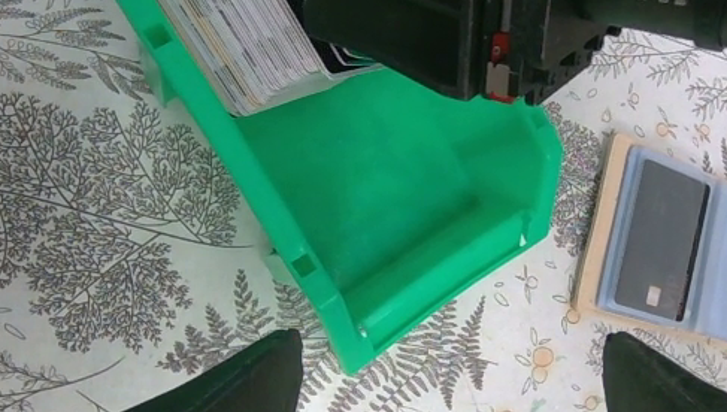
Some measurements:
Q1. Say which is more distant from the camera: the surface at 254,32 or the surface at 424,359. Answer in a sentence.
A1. Between the surface at 424,359 and the surface at 254,32, the one that lies farther from the camera is the surface at 424,359.

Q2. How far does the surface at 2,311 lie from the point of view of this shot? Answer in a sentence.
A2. Along the camera's viewing axis, the surface at 2,311 is 27.7cm out.

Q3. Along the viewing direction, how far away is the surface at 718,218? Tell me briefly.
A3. The camera is separated from the surface at 718,218 by 36.5cm.

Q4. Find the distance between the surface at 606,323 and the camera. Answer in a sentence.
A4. The z-distance from the camera to the surface at 606,323 is 34.9cm.

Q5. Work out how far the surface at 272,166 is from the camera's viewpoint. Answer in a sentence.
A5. From the viewpoint of this photo, the surface at 272,166 is 30.7cm away.

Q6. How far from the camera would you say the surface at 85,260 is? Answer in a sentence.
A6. The picture puts the surface at 85,260 at a depth of 28.7cm.

